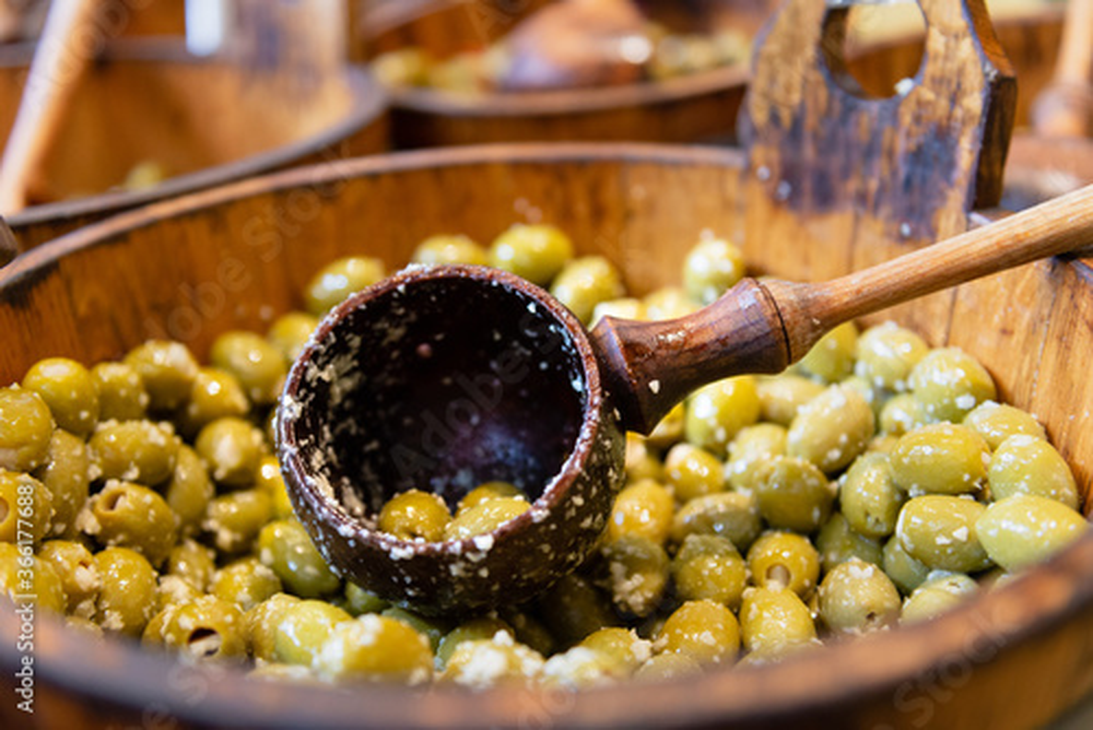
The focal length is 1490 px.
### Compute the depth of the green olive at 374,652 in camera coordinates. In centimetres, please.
32.5 cm

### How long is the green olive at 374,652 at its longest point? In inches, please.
0.9 in

